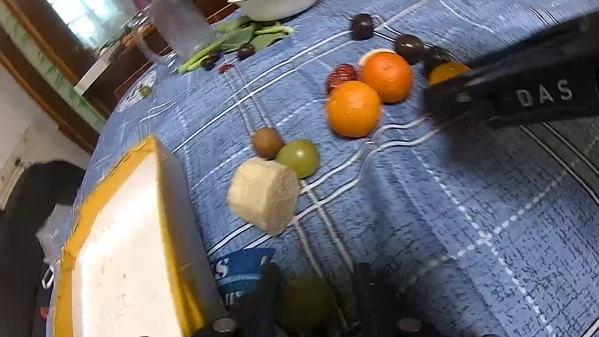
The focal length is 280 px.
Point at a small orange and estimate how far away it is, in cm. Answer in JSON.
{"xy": [352, 105], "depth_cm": 15.8}
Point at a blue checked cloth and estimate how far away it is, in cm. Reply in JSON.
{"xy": [527, 235], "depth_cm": 10.4}
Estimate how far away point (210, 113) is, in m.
0.276
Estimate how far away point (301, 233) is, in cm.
15.5
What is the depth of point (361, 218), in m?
0.145
